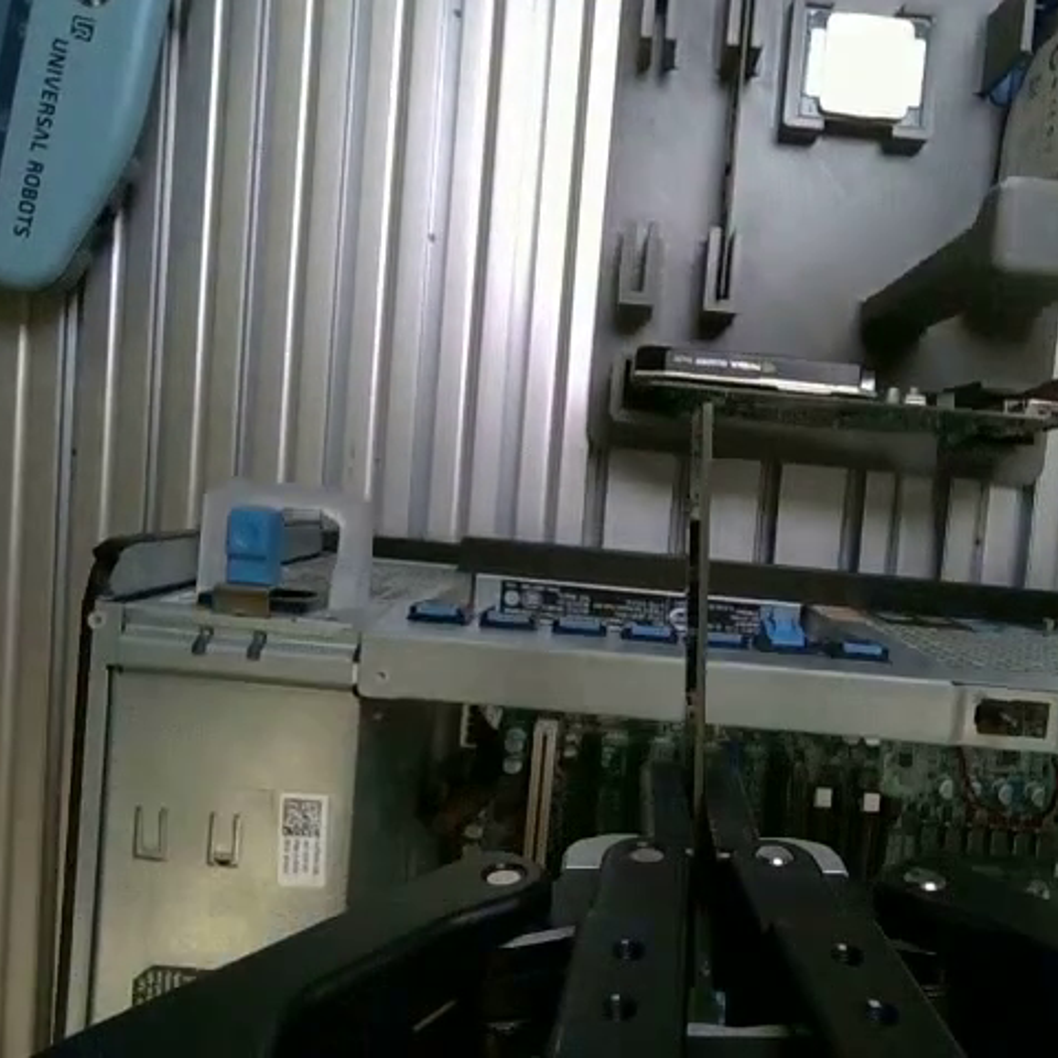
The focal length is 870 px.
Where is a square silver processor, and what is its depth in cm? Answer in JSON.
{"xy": [867, 60], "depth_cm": 36.7}
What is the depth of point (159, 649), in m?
0.225
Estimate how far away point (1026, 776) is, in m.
0.384
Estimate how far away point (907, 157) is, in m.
0.384
